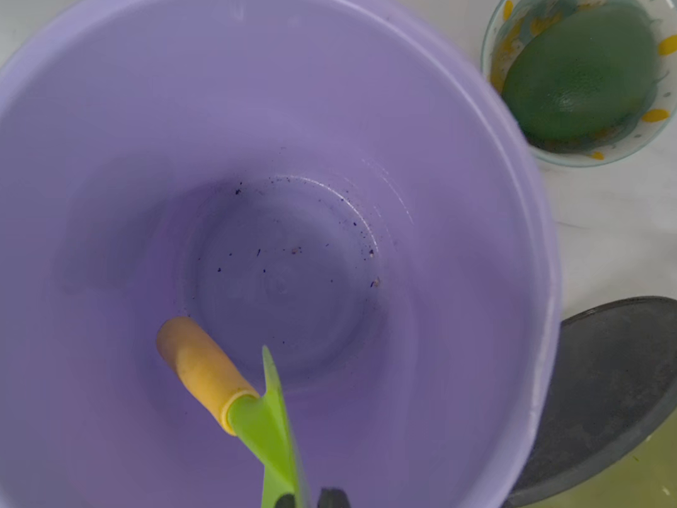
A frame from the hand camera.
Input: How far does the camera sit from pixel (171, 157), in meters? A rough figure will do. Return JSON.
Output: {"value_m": 0.20}
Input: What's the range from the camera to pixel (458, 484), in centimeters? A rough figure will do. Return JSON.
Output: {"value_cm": 14}
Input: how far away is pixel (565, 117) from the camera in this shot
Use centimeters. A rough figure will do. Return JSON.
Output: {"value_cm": 26}
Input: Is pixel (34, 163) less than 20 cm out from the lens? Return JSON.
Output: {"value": true}
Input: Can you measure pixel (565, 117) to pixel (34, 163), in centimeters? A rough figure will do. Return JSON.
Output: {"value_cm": 27}
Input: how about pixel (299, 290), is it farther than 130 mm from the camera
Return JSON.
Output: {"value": true}
